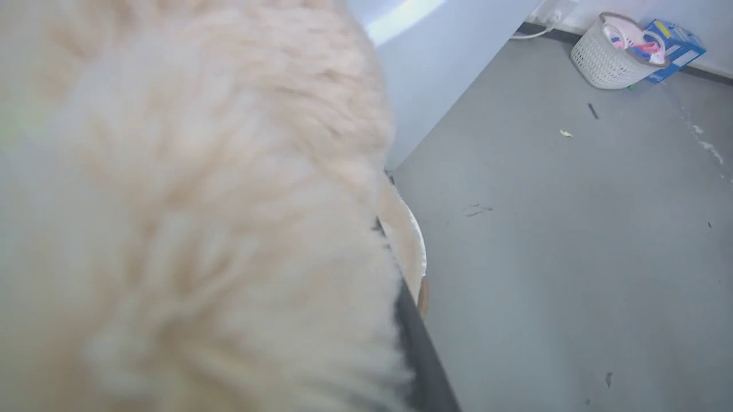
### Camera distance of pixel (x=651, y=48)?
86.7 cm.

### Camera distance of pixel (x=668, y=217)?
74.2 cm.

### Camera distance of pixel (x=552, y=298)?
55.1 cm.

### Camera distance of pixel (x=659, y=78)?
105.2 cm.

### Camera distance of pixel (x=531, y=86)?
83.7 cm.

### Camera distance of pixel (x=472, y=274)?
52.9 cm.

